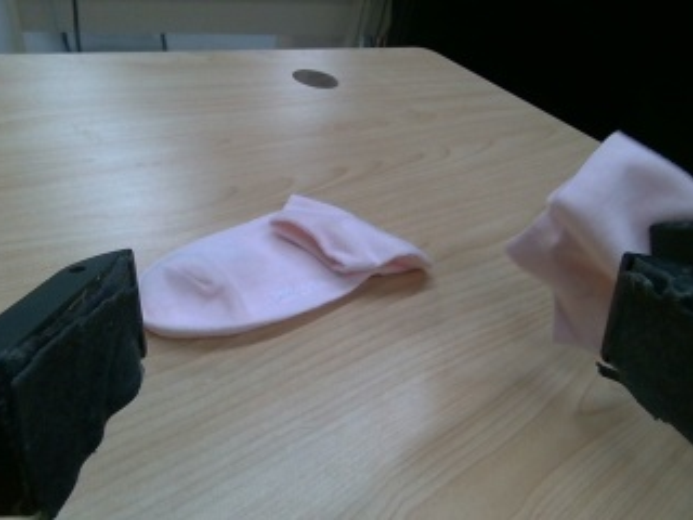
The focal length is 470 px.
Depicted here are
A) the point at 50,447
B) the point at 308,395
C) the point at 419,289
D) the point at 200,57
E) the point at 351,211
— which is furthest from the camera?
the point at 200,57

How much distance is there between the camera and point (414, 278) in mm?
281

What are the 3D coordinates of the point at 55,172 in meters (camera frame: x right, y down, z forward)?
(-0.179, -0.054, 0.279)

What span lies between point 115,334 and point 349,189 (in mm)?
273

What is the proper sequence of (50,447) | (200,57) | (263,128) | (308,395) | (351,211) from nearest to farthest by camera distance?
(50,447), (308,395), (351,211), (263,128), (200,57)

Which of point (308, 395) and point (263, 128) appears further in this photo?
point (263, 128)

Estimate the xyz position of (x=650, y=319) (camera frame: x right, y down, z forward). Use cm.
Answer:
(4.9, 1.0, 7.8)

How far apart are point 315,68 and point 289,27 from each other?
0.655 meters

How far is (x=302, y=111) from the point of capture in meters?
0.424

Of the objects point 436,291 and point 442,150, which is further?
point 442,150

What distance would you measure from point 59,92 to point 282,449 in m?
0.333

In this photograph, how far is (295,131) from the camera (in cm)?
39.1

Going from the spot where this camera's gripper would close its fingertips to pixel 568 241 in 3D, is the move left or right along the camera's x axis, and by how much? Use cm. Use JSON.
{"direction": "right", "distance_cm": 8.3}

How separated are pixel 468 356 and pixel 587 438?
0.063m

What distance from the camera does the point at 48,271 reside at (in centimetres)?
22.0

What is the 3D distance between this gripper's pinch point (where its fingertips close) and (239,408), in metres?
0.106

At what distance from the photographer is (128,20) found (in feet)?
2.958

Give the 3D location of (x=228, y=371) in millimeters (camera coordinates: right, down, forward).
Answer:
(-52, 49, 203)

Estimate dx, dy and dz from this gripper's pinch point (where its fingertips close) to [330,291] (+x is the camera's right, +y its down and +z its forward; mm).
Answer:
(-13, 9, 135)

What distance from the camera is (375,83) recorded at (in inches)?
20.53

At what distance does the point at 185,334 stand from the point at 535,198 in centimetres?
30.5

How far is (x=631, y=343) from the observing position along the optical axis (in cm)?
8.2

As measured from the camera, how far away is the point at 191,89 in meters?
0.408

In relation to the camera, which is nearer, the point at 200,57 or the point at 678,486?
the point at 678,486

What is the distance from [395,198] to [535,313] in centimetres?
12.5

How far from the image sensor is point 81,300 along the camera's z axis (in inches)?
2.69

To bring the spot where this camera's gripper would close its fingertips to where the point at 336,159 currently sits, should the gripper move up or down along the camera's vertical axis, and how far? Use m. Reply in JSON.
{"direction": "up", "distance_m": 0.087}
